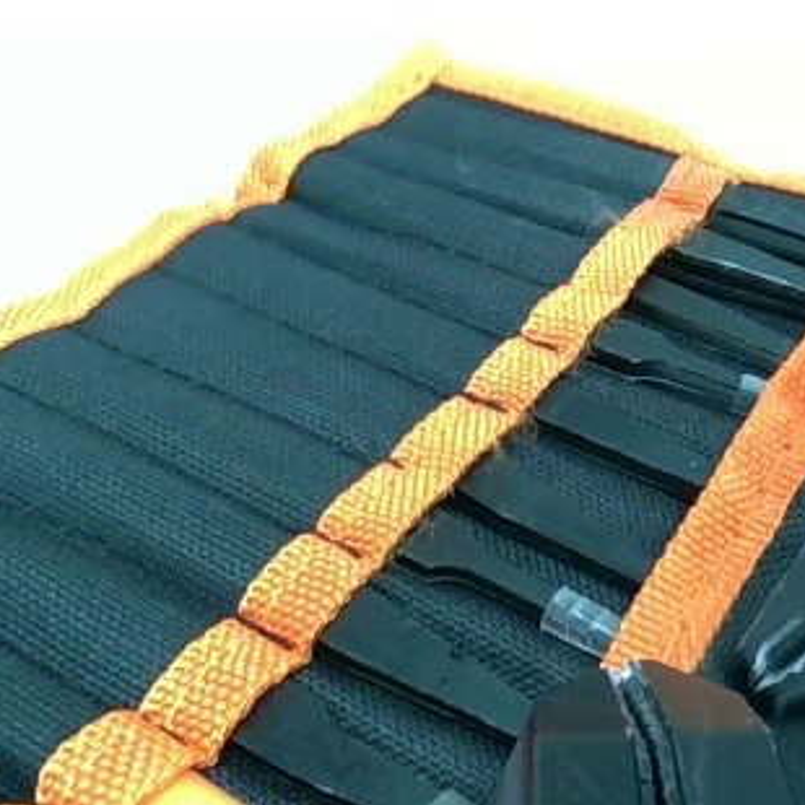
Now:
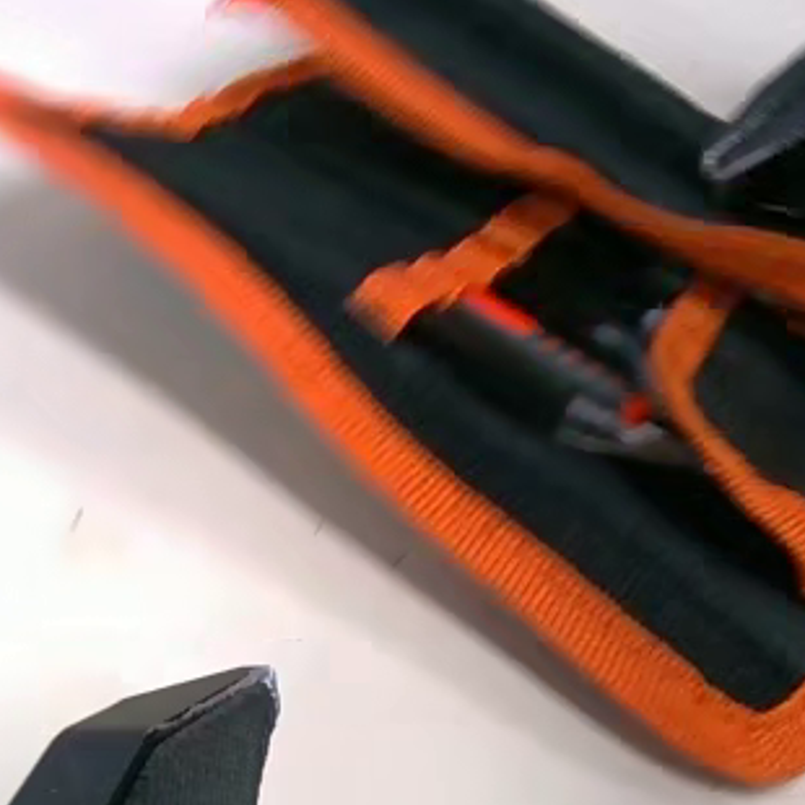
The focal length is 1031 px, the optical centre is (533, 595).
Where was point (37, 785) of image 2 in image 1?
on the gripper
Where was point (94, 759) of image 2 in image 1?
on the gripper
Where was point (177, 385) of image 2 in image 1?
out of view
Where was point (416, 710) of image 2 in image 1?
out of view
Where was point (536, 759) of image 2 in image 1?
out of view
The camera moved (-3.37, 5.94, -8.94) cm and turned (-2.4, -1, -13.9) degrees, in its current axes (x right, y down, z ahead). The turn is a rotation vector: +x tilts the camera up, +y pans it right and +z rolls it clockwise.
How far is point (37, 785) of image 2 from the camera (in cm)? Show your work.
Match in image 1: it moves with the camera, so can't triangulate
Estimated depth ≈ 7.0 cm
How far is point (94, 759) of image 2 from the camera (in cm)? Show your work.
Match in image 1: it moves with the camera, so can't triangulate
Estimated depth ≈ 7.2 cm
